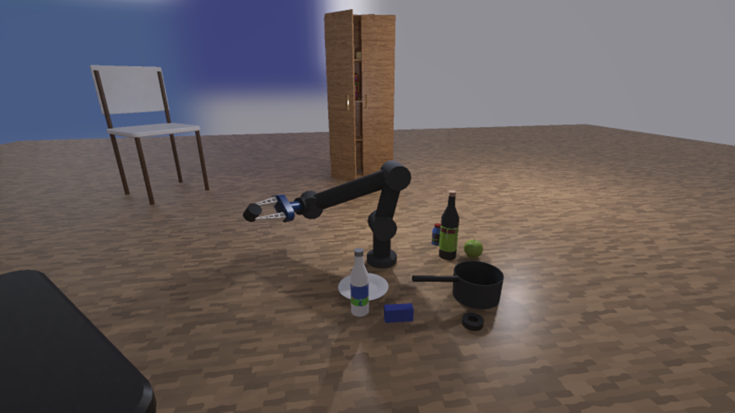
The distance from the camera to the cylinder at column 252, row 212 is 1.26 metres.
The distance from the camera to the pot at column 469, row 291 is 1.16 metres.
The distance from the cylinder at column 252, row 212 to pixel column 380, row 266 is 0.55 metres.
The nearer to the camera, of the bottle at column 359, row 286 and pixel column 403, row 231, is the bottle at column 359, row 286.
